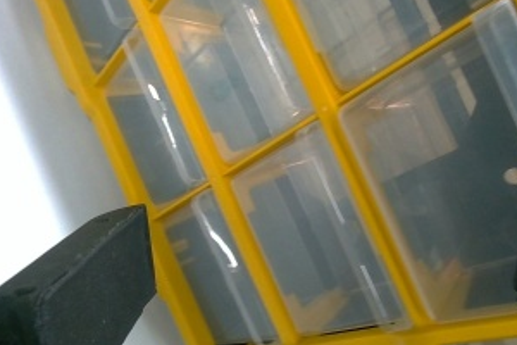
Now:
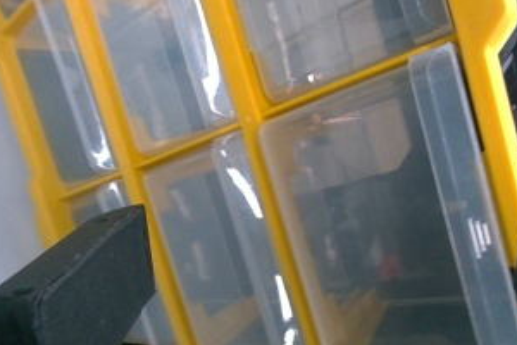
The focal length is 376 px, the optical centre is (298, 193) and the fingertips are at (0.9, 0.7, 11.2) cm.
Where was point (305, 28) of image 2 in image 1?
[355, 31]
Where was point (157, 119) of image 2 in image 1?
[232, 134]
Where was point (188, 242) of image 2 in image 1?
[276, 239]
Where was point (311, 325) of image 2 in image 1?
[409, 290]
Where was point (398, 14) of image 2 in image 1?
out of view
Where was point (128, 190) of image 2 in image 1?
[217, 197]
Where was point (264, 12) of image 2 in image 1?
[324, 19]
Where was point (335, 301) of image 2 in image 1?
[426, 266]
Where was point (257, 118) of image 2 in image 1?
[332, 106]
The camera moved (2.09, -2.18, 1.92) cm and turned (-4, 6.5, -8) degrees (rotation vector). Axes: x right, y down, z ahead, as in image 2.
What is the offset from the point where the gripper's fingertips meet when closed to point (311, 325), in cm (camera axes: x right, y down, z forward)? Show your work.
Match in image 1: (409, 290)
Lens distortion: small
Corrected for the turn = (409, 290) rotated by (4, -6.5, 8) degrees = (351, 271)
Shift in y = 271 − 325 = -54 px
Pixels from centre = 271 − 193 = 78 px
Depth = (focal length × move down − pixels from centre × move ahead) / shift = (376 × (-2.18) − 78 × 1.92) / (-54) = (-819.68 − 149.76) / (-54) = -969.44 / (-54) = 18.0 cm
Right of the camera = (x − centre x) × depth / focal length = (311 − 298) × 18.0 / 376 = 0.6 cm
Down from the camera = (y − centre y) × depth / focal length = (325 − 193) × 18.0 / 376 = 6.3 cm
From the fingertips = (right, down, depth) − fingertips = (0.6, 6.3, 18.0) − (0.9, 0.7, 11.2) = (-0.3, 5.6, 6.8) cm
If I closed now, would that point be between the fingertips? no
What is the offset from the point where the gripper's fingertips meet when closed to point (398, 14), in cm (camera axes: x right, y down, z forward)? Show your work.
Match in image 1: out of view, so can't triangulate
Estimated depth ≈ 13.0 cm
Right of the camera = (x − centre x) × depth / focal length = (398 − 298) × 13.0 / 376 = 3.5 cm
Down from the camera = (y − centre y) × depth / focal length = (14 − 193) × 13.0 / 376 = -6.2 cm
From the fingertips = (right, down, depth) − fingertips = (3.5, -6.2, 13.0) − (0.9, 0.7, 11.2) = (2.6, -6.9, 1.8) cm
If I closed now, would that point be between the fingertips? no
